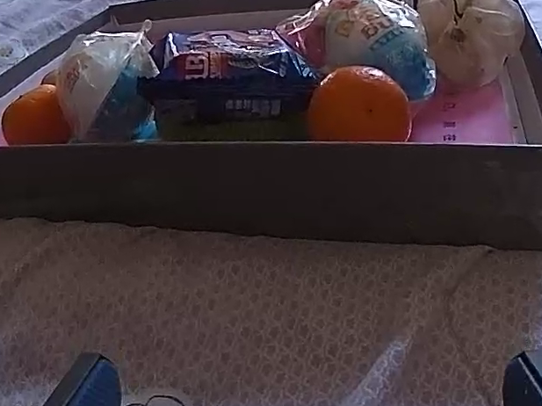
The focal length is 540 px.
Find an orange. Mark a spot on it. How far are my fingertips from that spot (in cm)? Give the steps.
Where the fingertips would meet: pixel (320, 359), depth ≈ 12.9 cm
Orange: pixel (357, 105), depth ≈ 18.9 cm
Forward = object depth - fingertip depth = 18.9 - 12.9 = 6.0 cm
Right of the fingertips ≈ 1.4 cm
Down from the fingertips ≈ -7.4 cm
Distance = sqrt(forward^2 + right^2 + down^2) = sqrt(6.0^2 + 1.4^2 + (-7.4)^2) = 9.6 cm
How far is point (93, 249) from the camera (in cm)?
19.1
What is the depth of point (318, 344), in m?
0.151
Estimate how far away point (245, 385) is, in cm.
14.5
